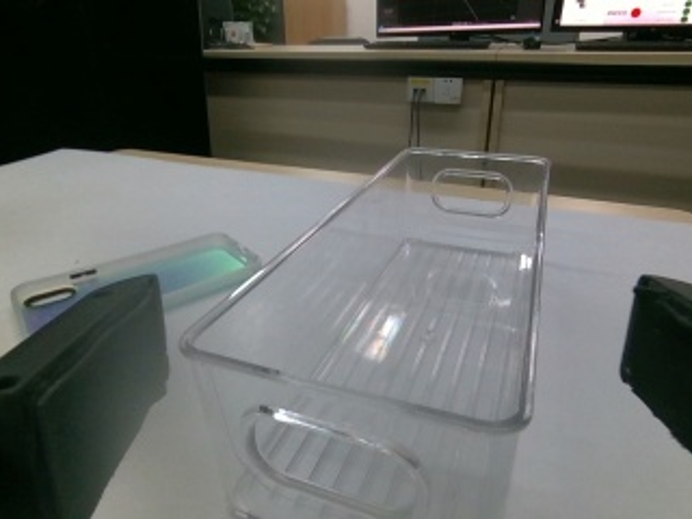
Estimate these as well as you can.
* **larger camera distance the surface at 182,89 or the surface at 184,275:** the surface at 182,89
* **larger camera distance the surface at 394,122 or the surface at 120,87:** the surface at 394,122
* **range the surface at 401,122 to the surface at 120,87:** 0.83 m
